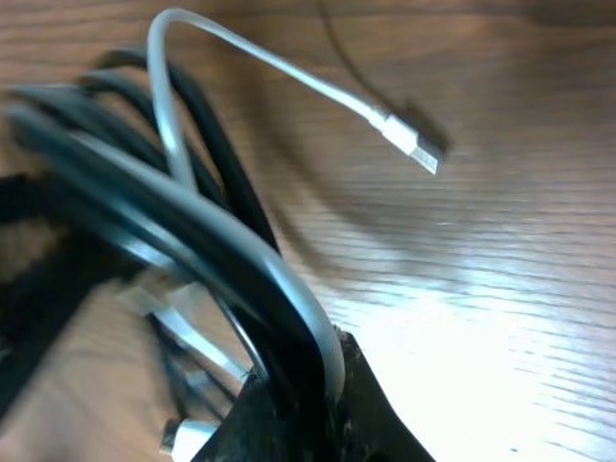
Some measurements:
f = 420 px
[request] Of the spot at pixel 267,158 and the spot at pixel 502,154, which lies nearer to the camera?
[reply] the spot at pixel 502,154
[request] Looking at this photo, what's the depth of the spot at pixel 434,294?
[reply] ~0.179 m
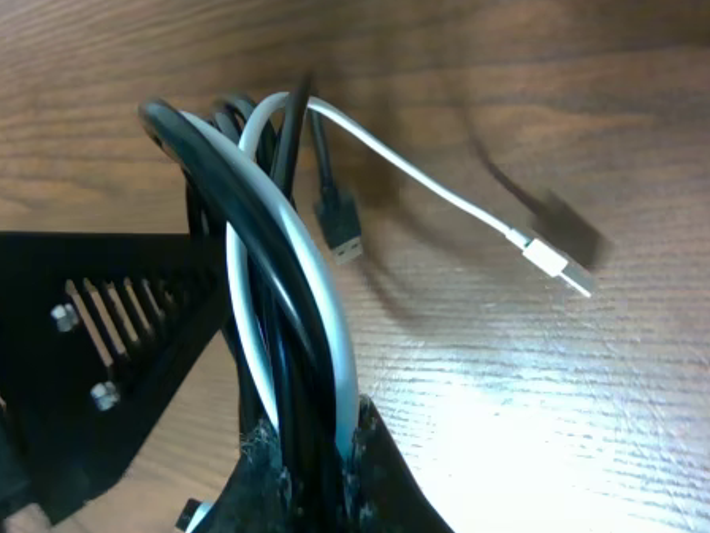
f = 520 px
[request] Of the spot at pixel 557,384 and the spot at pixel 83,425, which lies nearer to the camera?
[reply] the spot at pixel 83,425
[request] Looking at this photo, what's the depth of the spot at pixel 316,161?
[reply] ~0.235 m
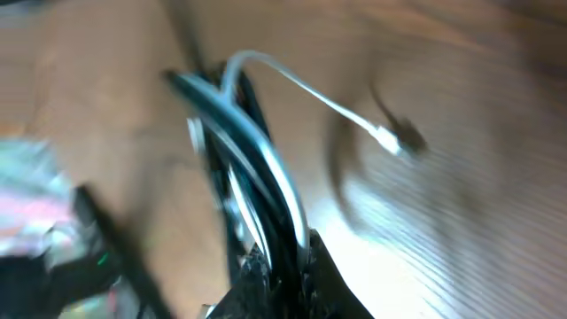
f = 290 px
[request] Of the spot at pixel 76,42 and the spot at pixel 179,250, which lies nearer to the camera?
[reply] the spot at pixel 179,250
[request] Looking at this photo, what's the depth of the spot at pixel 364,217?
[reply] ~0.206 m
